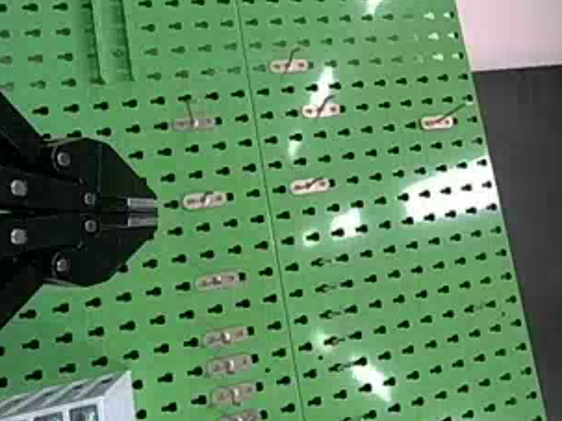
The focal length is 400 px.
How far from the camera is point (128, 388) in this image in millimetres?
674

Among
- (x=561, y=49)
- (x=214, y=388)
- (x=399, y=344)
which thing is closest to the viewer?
(x=214, y=388)

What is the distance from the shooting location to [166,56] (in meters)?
0.782

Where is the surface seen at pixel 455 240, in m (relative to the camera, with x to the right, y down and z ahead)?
(0.371, 0.063, 0.820)

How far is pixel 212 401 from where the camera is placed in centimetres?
70.9

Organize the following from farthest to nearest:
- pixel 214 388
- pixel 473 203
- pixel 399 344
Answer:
1. pixel 473 203
2. pixel 399 344
3. pixel 214 388

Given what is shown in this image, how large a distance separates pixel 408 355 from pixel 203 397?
392 millimetres

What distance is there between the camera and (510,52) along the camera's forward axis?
0.986 metres

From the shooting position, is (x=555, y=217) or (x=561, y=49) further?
(x=561, y=49)

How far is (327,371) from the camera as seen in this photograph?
73.8 cm

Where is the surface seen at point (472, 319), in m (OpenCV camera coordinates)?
(0.391, 0.224, 0.784)

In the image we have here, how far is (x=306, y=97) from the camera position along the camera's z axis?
80.7 cm

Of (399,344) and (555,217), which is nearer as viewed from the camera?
(399,344)

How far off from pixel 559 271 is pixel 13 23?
1243mm

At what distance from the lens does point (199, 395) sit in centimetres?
70.9

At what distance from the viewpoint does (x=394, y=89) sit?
0.831 meters

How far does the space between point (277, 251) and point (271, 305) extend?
0.326ft

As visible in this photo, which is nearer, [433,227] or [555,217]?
[433,227]

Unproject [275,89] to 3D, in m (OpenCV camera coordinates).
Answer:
(-0.009, -0.240, 0.802)

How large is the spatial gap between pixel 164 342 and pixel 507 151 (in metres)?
0.848

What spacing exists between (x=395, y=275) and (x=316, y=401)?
0.944ft

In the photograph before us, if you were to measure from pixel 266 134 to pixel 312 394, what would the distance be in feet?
1.626

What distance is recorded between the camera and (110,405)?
0.583 metres
